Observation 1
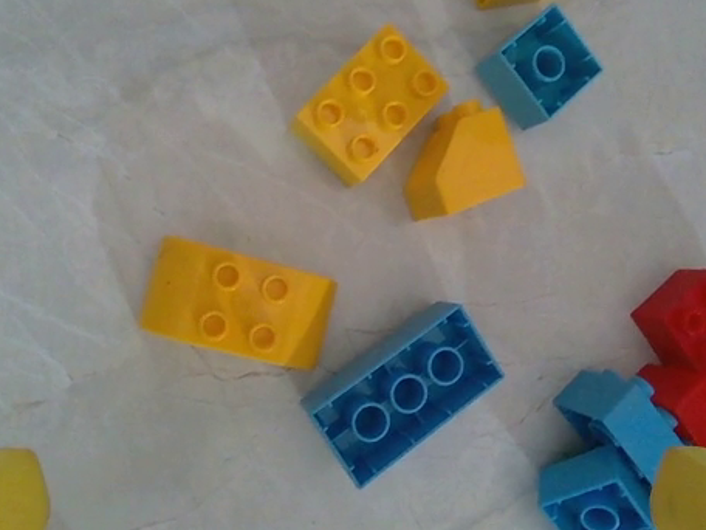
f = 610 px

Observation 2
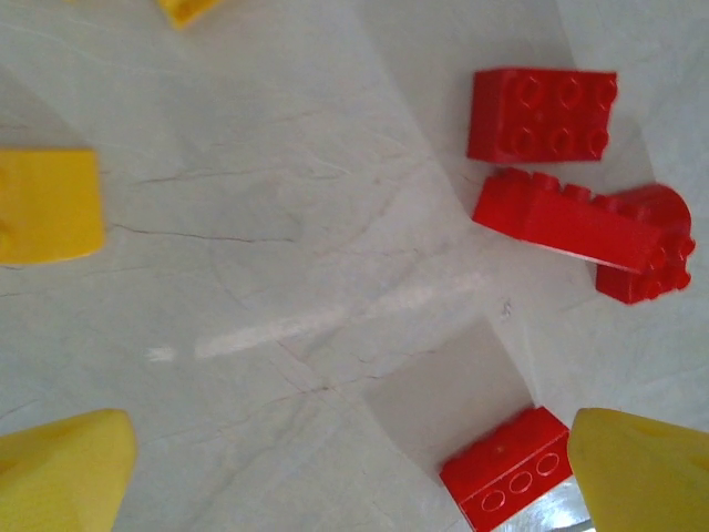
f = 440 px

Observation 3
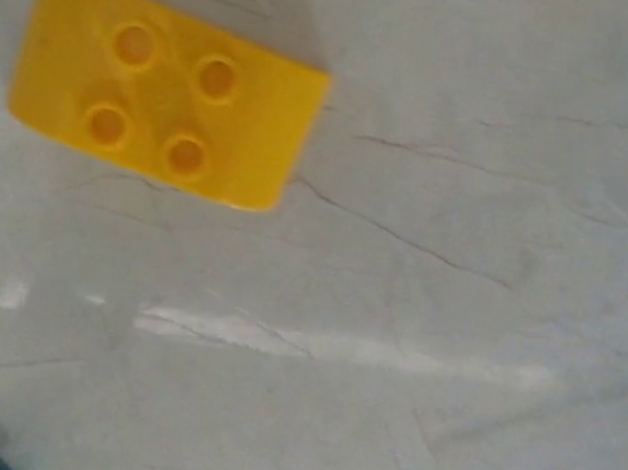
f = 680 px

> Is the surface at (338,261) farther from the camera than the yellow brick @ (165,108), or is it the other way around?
the surface at (338,261)
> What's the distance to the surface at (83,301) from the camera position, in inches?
6.3 inches
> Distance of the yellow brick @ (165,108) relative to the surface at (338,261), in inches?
2.3 inches
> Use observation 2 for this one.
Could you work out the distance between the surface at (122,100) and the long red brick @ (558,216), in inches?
5.9 inches
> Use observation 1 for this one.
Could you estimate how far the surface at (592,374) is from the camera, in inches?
9.6 inches
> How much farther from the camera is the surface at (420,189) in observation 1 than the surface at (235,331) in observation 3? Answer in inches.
1.8 inches
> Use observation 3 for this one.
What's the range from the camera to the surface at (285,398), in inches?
7.0 inches
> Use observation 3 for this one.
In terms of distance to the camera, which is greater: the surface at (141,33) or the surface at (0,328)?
the surface at (0,328)
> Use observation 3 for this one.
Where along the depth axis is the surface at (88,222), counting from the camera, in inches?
6.1 inches
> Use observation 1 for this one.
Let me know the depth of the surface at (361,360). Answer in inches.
8.5 inches
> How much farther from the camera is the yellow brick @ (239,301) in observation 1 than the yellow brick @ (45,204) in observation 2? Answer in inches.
2.9 inches
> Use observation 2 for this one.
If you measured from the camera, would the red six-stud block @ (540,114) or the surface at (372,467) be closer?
the red six-stud block @ (540,114)
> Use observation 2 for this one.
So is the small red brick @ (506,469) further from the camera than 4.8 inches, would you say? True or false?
true
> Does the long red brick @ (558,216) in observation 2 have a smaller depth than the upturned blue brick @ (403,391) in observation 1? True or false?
true
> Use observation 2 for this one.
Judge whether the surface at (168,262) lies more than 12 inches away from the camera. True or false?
false
